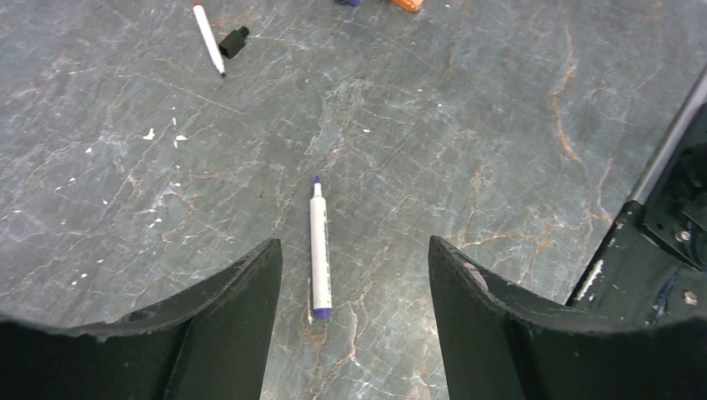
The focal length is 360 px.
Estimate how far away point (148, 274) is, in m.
0.26
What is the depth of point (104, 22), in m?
0.33
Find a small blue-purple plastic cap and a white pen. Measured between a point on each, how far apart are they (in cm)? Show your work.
Small blue-purple plastic cap: pixel (323, 312), depth: about 26.0 cm
White pen: pixel (318, 203), depth: about 28.7 cm
Gap across the image: about 7.9 cm
Depth gap = 28.7 - 26.0 = 2.7 cm
Distance = sqrt(gap across the image^2 + depth gap^2) = sqrt(7.9^2 + 2.7^2) = 8.3 cm
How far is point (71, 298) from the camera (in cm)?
24.9
